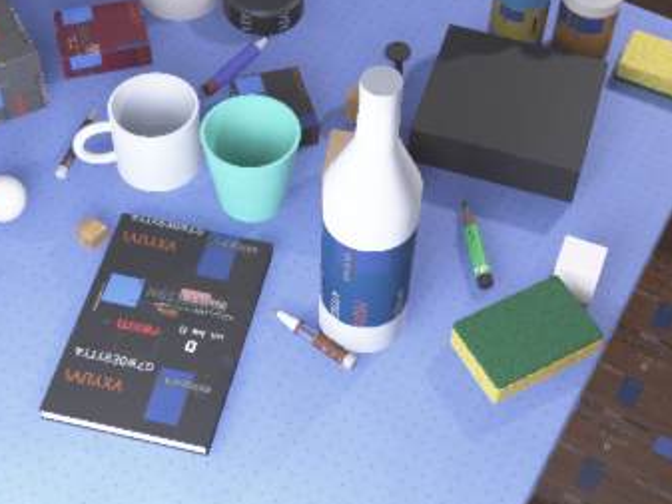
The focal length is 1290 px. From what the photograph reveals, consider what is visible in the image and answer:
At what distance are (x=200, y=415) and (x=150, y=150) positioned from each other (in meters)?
0.253

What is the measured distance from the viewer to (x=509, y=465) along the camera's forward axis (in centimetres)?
106.1

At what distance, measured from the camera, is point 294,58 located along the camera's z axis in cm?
132.0

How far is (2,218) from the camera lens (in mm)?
1166

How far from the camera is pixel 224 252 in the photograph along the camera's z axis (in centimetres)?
115.8

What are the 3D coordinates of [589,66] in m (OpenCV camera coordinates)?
(0.249, -0.182, 1.260)

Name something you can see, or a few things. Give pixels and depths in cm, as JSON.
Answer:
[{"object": "cup", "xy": [250, 144], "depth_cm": 120.4}, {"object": "book", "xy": [160, 335], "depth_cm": 110.5}, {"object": "bottle", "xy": [589, 6], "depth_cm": 124.6}]

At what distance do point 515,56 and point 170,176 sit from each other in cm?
35.9

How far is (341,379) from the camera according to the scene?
3.617 feet

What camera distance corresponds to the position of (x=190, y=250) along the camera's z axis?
1158mm

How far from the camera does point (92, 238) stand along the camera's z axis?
1156 millimetres

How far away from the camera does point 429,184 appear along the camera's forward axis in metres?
1.229

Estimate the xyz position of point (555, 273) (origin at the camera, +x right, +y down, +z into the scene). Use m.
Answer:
(0.193, 0.019, 1.138)
